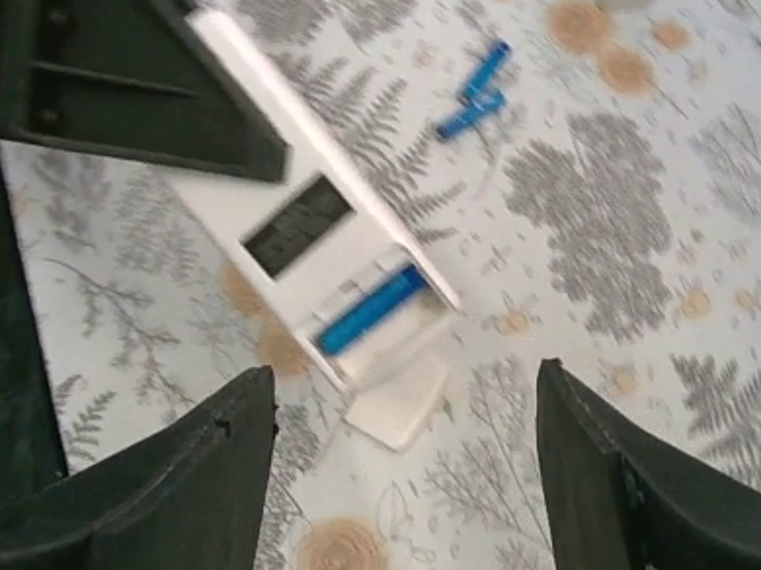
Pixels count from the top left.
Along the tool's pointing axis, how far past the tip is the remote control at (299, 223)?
Around 9.5 cm.
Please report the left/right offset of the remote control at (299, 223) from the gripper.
Left: 3.6 cm.
